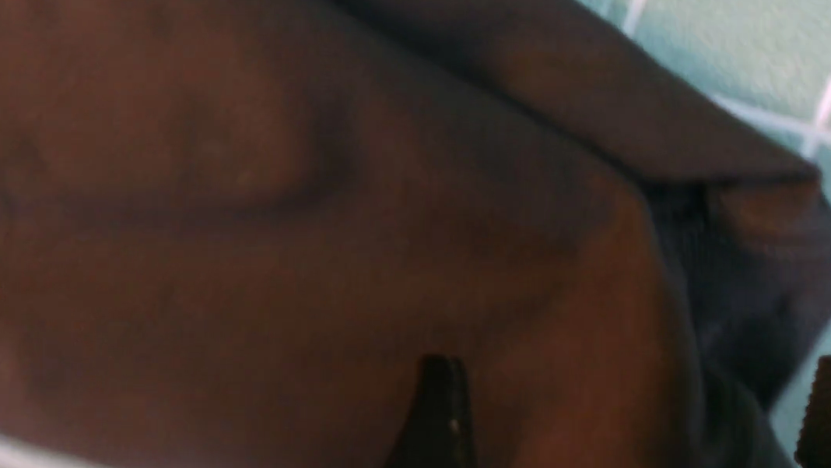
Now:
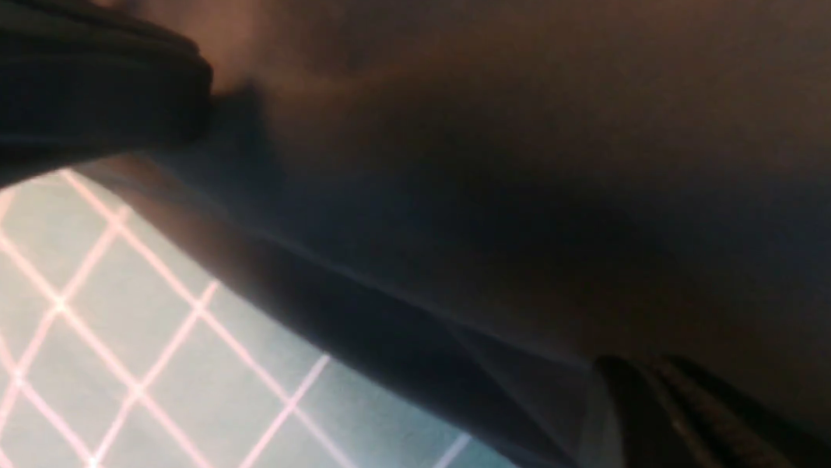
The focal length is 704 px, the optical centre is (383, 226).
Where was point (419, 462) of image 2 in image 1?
out of view
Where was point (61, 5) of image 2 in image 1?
moved
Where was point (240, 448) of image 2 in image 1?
out of view
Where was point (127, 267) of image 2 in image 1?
out of view
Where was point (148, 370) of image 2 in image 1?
out of view
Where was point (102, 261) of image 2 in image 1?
out of view
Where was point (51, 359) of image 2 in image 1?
out of view
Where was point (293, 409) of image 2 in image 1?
out of view
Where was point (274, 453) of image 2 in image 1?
out of view
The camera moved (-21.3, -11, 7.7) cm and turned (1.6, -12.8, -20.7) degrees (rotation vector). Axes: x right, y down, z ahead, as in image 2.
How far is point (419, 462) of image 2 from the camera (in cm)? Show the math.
Match in image 1: out of view, so can't triangulate
Depth by eye ≈ 20.2 cm
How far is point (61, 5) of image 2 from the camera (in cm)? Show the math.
Match in image 1: it moved, so can't triangulate
Depth by eye ≈ 14.2 cm
